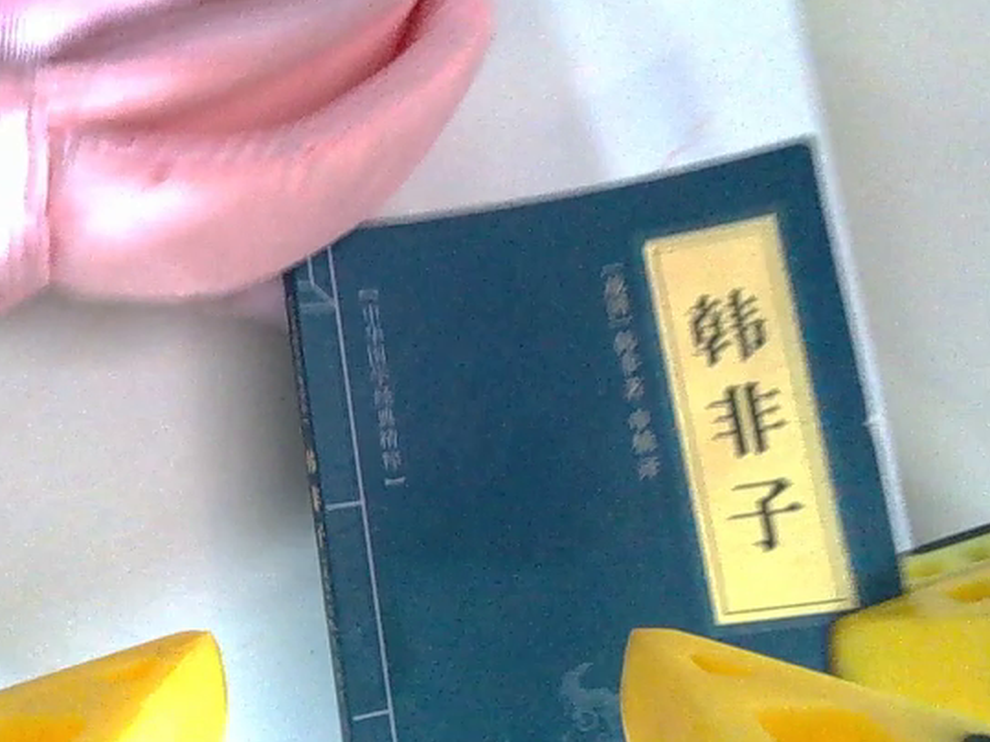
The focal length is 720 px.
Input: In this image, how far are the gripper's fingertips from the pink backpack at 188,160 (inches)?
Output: 4 in.
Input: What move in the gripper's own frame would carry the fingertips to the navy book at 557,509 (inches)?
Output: Right 1 in, down 1 in and forward 3 in.
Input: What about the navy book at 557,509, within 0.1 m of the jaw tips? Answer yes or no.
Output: Yes.
